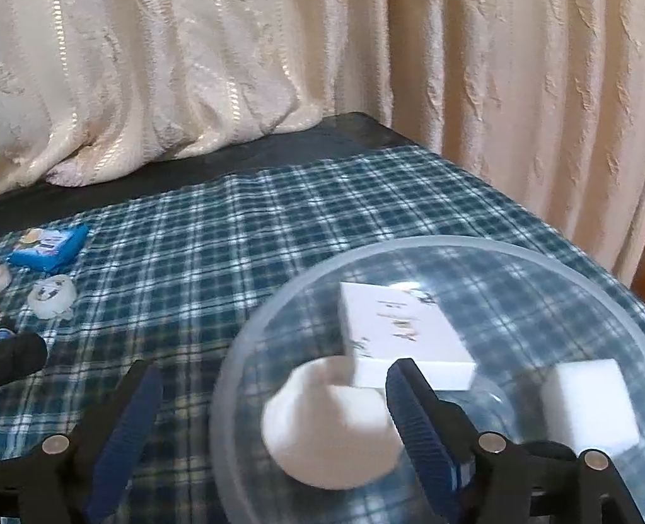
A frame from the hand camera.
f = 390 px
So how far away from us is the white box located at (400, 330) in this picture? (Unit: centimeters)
about 18.2 centimeters
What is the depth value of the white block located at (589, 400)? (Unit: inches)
about 5.7 inches
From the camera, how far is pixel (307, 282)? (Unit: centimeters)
about 22.0 centimeters
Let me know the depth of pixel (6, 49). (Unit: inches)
about 13.7 inches
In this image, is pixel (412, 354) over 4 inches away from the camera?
yes
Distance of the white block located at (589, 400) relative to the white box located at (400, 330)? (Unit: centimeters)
about 10.4 centimeters
